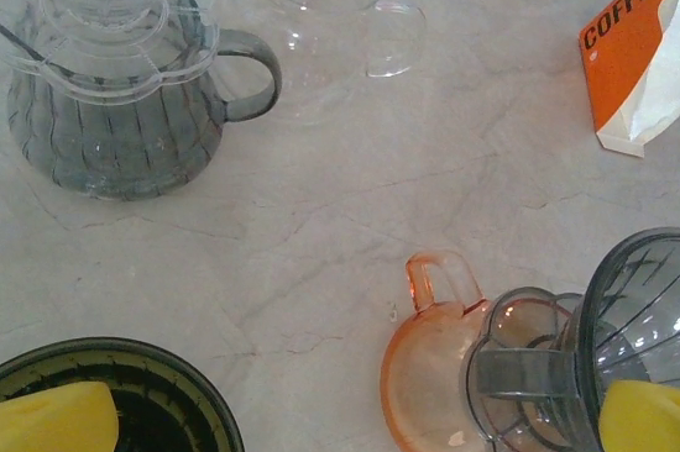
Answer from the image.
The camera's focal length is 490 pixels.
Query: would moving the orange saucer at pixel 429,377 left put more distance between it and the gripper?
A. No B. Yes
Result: A. No
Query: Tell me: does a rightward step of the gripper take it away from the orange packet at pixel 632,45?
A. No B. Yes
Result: A. No
